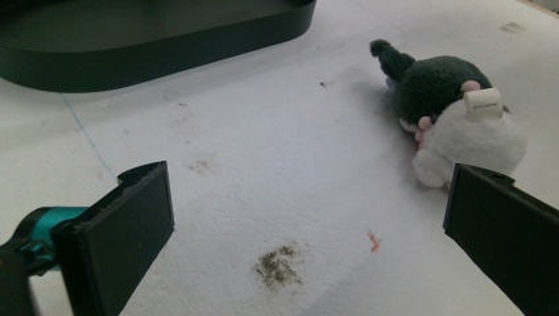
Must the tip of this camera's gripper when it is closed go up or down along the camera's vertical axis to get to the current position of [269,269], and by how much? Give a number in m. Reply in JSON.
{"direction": "down", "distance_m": 0.047}

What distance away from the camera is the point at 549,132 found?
0.255 m

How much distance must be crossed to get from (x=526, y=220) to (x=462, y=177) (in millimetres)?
23

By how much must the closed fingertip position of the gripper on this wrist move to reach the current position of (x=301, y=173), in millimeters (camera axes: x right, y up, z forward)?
(4, -2, 67)

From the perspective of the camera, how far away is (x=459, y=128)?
0.156 m

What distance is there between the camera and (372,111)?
0.760 feet

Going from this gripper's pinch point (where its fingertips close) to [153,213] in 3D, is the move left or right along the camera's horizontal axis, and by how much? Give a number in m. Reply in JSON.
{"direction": "left", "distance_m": 0.044}

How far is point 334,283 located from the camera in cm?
14.0

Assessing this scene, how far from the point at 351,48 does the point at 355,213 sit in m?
0.195

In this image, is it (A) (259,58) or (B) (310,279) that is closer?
(B) (310,279)

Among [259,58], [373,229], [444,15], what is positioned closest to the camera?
[373,229]

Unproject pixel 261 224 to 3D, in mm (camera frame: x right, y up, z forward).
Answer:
(-10, -36, 154)

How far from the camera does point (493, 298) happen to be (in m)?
0.149

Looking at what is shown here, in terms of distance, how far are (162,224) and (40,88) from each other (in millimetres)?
175

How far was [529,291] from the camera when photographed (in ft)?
0.216

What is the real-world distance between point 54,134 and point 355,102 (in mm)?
210

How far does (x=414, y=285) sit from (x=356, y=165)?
7.8 centimetres

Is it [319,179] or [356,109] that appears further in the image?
[356,109]

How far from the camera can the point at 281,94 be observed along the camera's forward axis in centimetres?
22.6

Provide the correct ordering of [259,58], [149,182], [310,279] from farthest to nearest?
[259,58], [310,279], [149,182]

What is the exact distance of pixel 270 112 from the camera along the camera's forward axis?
211mm

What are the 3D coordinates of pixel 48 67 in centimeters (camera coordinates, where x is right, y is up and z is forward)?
(-14.3, 5.6, 17.5)

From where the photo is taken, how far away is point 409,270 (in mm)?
151

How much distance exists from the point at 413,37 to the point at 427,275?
11.26 inches

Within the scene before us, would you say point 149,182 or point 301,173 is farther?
point 301,173

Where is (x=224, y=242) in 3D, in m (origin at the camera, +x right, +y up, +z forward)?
(-0.028, -0.043, 0.144)

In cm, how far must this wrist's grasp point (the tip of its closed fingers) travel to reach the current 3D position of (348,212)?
6.7
